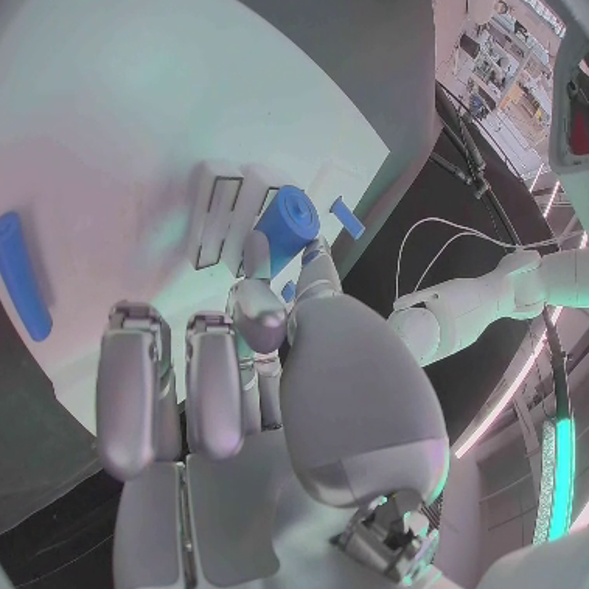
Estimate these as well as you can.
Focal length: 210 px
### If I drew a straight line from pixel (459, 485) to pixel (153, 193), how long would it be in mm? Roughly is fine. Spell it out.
two thousand five hundred ninety-three millimetres

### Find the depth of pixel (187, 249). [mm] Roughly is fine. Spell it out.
one hundred twenty-six millimetres

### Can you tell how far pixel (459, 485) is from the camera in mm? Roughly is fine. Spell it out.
one thousand three hundred twenty-one millimetres

